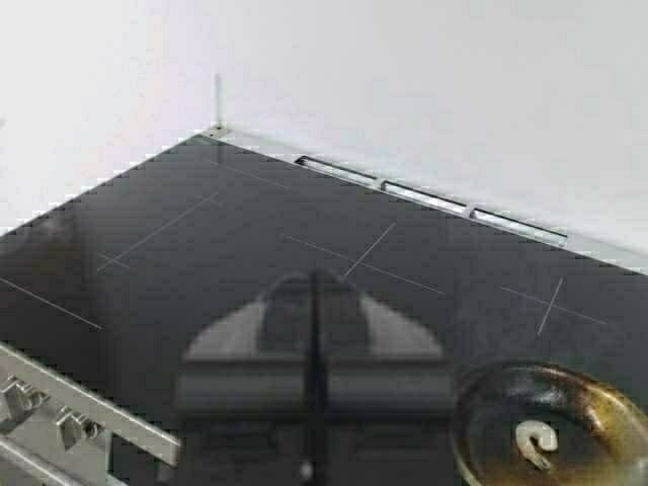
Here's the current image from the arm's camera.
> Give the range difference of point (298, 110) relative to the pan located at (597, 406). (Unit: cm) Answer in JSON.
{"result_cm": 40.3}
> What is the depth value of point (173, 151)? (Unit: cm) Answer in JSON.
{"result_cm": 102.4}
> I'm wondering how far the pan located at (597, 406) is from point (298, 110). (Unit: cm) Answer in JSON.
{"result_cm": 62.3}
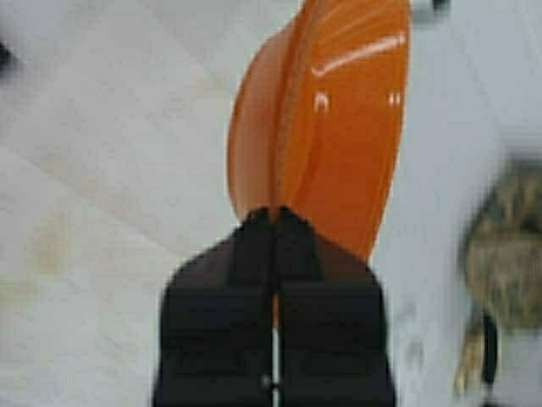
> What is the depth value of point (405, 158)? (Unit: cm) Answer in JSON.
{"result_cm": 66.7}
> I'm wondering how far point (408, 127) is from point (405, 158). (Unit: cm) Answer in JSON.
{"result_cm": 3.7}
